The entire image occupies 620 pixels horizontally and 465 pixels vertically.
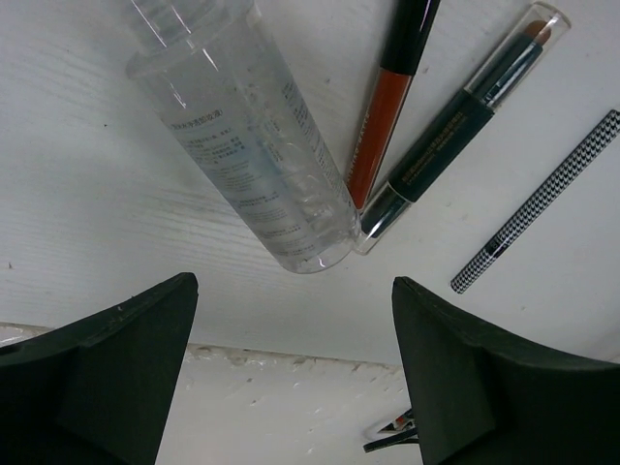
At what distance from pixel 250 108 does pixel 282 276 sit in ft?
0.390

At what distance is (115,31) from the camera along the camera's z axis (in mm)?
113

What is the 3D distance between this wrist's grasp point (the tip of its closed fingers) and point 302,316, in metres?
0.093

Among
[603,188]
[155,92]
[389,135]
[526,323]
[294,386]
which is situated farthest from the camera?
[526,323]

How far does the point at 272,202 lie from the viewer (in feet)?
0.404

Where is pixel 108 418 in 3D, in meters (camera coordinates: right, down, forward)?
(-0.046, 0.041, 0.086)

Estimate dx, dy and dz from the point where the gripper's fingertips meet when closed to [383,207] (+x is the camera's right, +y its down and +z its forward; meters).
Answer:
(0.041, -0.031, 0.027)

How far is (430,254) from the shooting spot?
0.224 metres

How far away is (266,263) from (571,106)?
0.534 feet

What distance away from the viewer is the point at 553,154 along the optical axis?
0.628 ft

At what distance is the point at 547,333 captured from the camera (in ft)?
1.142

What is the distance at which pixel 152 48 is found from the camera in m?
0.095

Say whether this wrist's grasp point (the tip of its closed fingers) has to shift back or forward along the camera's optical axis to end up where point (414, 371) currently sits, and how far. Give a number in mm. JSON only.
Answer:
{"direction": "back", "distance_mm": 33}

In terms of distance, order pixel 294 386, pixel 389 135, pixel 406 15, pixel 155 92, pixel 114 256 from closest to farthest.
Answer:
pixel 155 92, pixel 406 15, pixel 389 135, pixel 114 256, pixel 294 386

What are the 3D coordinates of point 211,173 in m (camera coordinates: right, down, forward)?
(-0.029, -0.020, 0.118)

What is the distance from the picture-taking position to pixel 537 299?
0.296m

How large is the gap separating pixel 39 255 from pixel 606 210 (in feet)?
1.033

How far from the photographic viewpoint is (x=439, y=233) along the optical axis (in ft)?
0.701

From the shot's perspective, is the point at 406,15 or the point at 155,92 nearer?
the point at 155,92

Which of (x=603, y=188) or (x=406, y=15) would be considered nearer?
(x=406, y=15)

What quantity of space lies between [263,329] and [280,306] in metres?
0.023

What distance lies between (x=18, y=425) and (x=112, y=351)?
0.027 meters

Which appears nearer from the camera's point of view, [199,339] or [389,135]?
[389,135]

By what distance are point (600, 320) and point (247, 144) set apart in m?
0.400

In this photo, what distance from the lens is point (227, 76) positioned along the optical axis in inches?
3.77

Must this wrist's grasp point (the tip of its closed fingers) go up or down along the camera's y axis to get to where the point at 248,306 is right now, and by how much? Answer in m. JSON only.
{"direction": "down", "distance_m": 0.022}

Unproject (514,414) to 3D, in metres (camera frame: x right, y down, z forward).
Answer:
(0.034, 0.028, 0.060)
